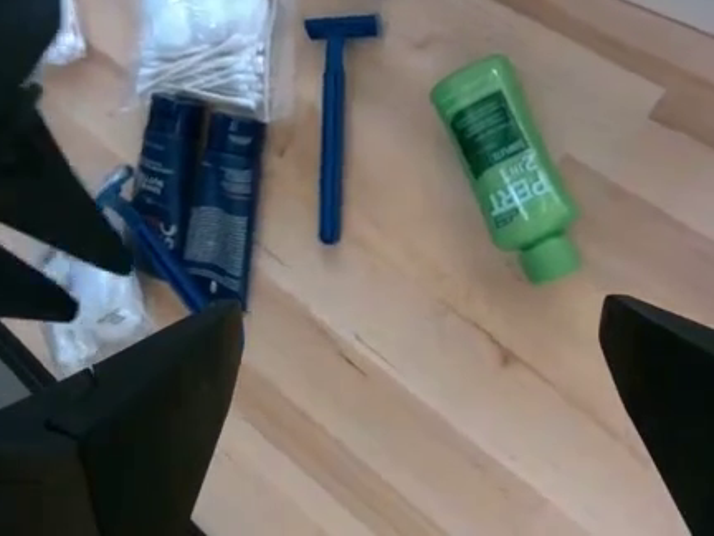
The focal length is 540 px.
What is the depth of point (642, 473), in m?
0.229
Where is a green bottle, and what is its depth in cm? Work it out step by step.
Location: (528, 205)
Edge pixels: (465, 68), (559, 277)
Apparent span = sqrt((559 - 465)^2 + (277 - 68)^2) = 229 px
Real span ≈ 9.6 cm
Depth = focal length * real span / apparent span = 540 * 9.6 / 229 = 22.6 cm
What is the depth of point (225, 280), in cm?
29.1
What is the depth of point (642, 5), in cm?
23.4
